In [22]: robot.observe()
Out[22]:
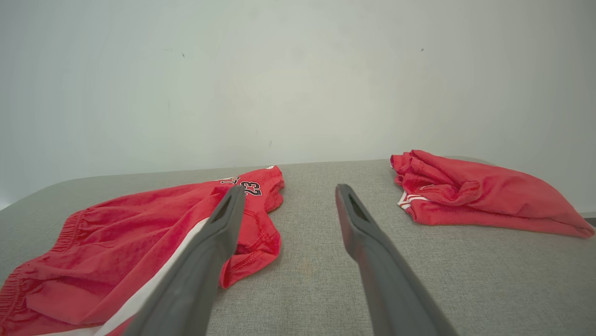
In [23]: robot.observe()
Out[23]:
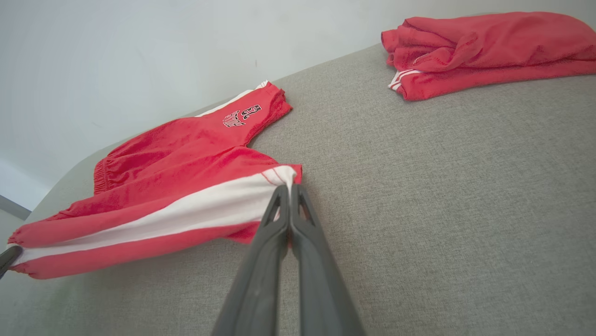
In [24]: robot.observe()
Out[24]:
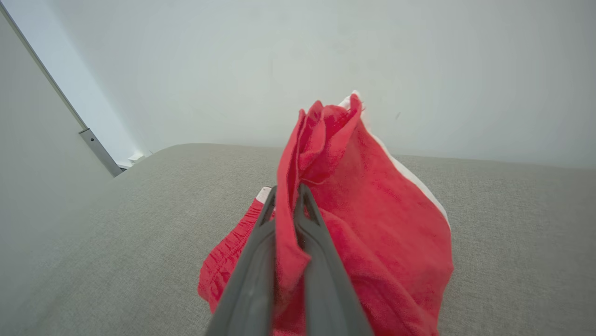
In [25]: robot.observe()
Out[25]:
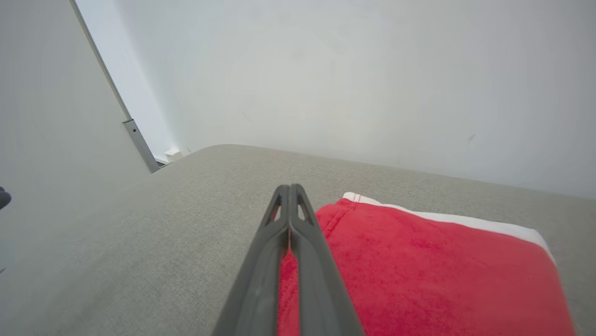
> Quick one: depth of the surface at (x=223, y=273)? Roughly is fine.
Approximately 227 mm.
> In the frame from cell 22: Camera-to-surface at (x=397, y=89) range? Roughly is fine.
Maybe 561 mm.
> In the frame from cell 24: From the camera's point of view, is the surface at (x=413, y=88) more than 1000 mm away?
Nope.
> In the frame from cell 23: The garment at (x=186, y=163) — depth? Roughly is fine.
Approximately 272 mm.
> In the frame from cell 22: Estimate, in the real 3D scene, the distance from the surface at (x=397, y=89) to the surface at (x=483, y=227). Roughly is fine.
Close to 411 mm.
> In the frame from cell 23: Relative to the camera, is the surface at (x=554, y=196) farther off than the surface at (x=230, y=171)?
Nope.
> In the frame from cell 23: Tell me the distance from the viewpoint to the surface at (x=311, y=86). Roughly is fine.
Looks like 358 mm.
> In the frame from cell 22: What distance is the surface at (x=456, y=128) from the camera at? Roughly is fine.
589 mm, roughly.
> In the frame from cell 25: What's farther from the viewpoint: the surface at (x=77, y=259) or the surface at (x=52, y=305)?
The surface at (x=77, y=259) is more distant.
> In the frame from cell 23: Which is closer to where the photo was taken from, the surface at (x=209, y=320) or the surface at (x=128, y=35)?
The nearer one is the surface at (x=209, y=320).
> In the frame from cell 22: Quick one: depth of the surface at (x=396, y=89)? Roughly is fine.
Roughly 560 mm from the viewpoint.
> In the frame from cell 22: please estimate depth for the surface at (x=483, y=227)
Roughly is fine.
Looks like 270 mm.
